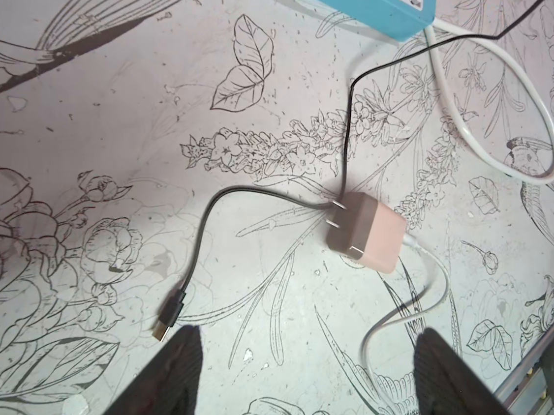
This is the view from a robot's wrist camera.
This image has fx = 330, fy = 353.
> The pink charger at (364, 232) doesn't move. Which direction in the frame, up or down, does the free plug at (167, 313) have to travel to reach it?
up
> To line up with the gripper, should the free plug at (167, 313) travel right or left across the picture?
right
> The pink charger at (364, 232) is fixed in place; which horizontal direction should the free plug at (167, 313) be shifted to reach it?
right
